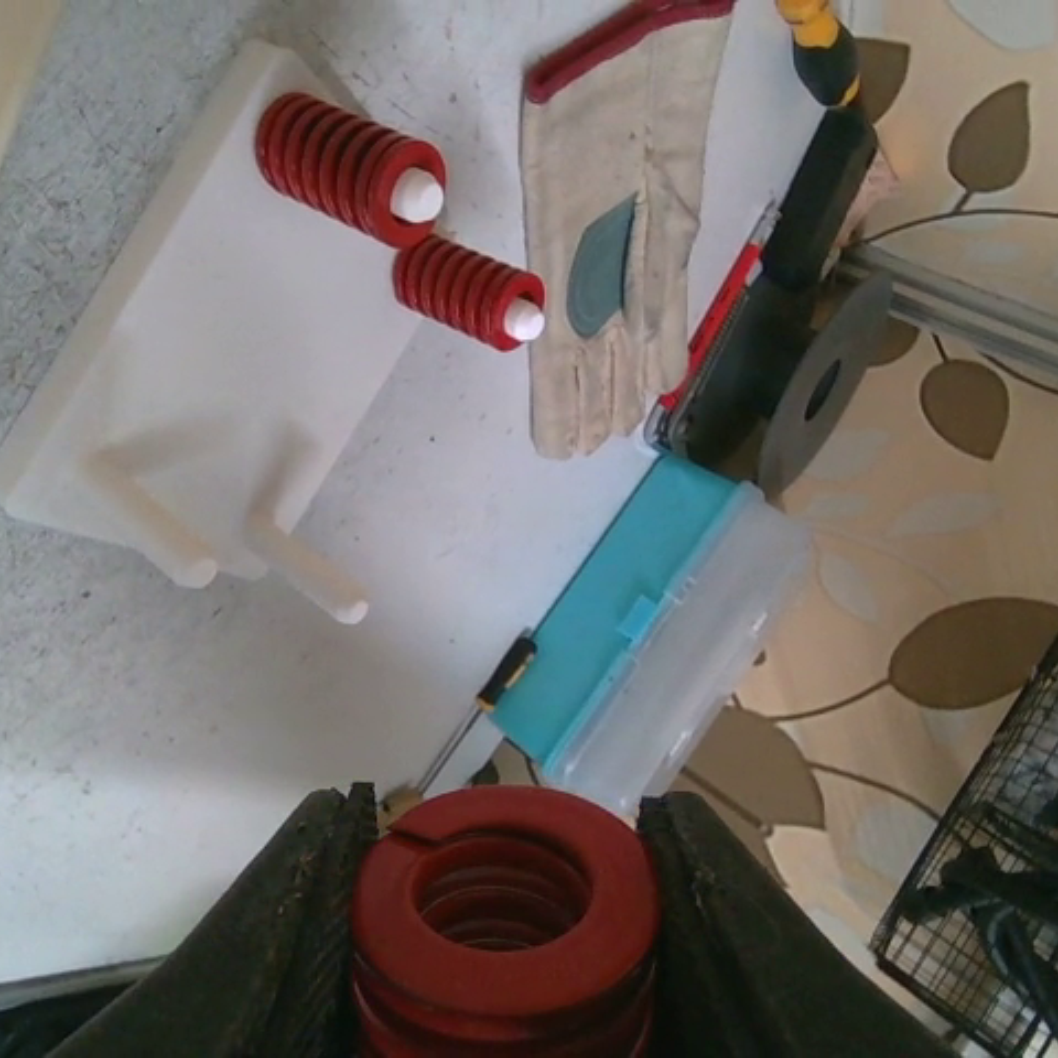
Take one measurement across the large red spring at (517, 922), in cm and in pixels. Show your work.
True size ~ 2.8 cm
Edges: (353, 922), (657, 922)
Size in pixels = 657 - 353 = 304 px
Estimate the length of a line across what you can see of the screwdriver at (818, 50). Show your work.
True size ~ 3.5 cm
Edges: (794, 58), (854, 40)
Size in pixels = sqrt((854 - 794)**2 + (58 - 40)**2) = 63 px
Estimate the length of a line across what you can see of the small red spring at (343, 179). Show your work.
True size ~ 2.7 cm
Edges: (327, 213), (371, 121)
Size in pixels = sqrt((371 - 327)**2 + (213 - 121)**2) = 102 px
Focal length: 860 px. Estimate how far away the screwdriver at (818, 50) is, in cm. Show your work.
Distance = focal length * true size / size in pixels = 860 * 3.5 / 63 = 47.8 cm
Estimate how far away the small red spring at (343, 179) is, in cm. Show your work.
Distance = focal length * true size / size in pixels = 860 * 2.7 / 102 = 22.8 cm
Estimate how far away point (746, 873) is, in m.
0.069
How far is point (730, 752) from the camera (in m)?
0.761
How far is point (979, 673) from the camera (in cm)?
70.5
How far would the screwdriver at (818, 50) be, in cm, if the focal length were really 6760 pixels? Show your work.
Distance = focal length * true size / size in pixels = 6760 * 3.5 / 63 = 375.6 cm
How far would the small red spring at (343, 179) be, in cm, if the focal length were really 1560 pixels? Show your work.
Distance = focal length * true size / size in pixels = 1560 * 2.7 / 102 = 41.3 cm
